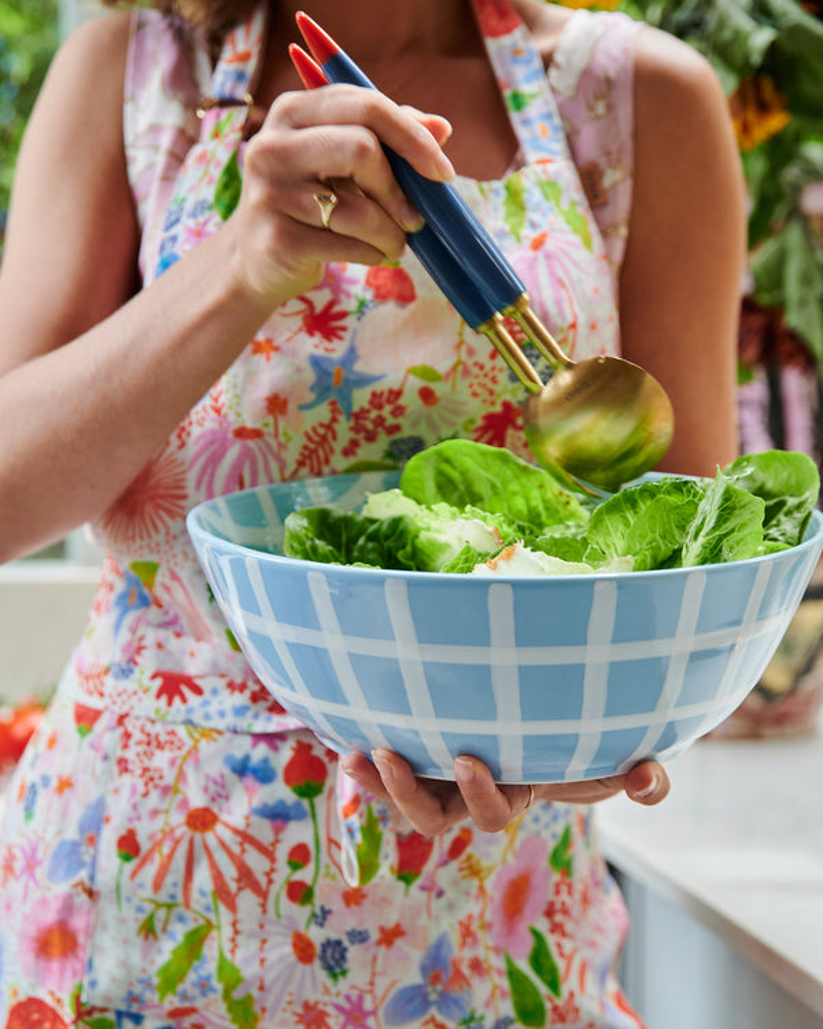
**Question:** What is the distance between the navy blue handle at (443, 224) and the salad server at (487, 291), measured point to point?
**Answer:** Roughly 3.6 cm.

**Question:** What's the camera's distance to the salad server at (487, 291)?
**Answer:** Roughly 68.8 cm.

